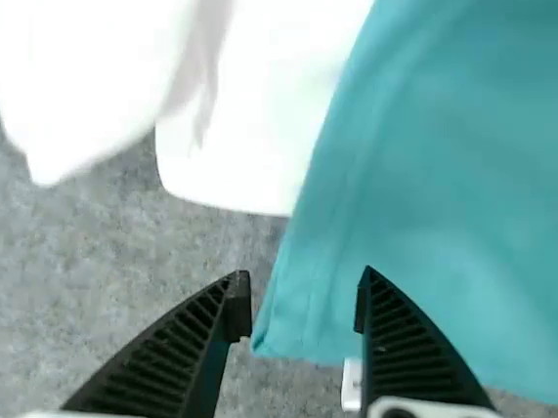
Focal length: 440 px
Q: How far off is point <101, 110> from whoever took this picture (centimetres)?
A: 11.4
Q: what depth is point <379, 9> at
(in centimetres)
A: 12.3
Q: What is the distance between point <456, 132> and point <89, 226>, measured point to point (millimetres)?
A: 125
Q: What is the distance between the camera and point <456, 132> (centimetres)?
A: 13.5
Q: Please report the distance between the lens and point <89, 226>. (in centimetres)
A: 15.5
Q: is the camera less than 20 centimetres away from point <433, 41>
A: Yes
